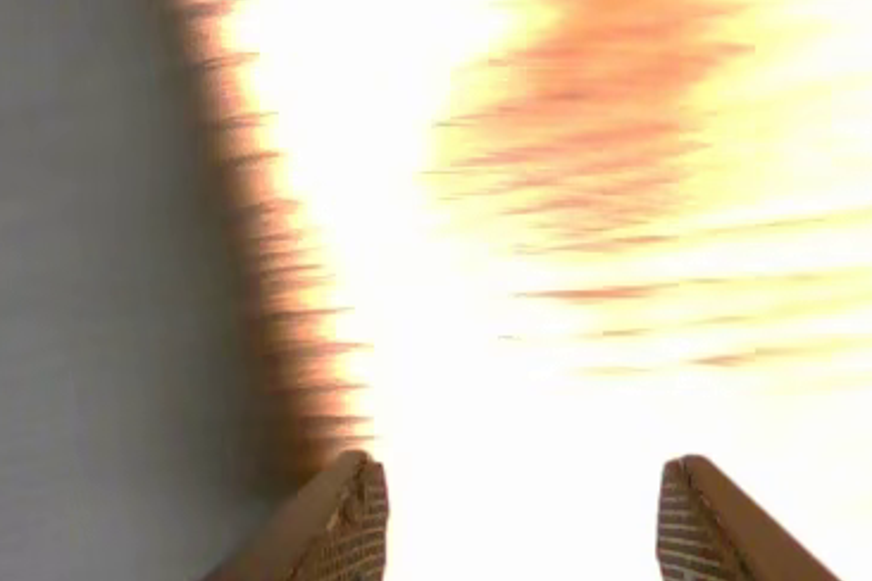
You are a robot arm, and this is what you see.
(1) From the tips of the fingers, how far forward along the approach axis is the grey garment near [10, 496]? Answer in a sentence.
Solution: The grey garment is 5.7 cm ahead.
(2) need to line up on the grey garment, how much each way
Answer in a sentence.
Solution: 11.5 cm left and 5.9 cm down should do it.
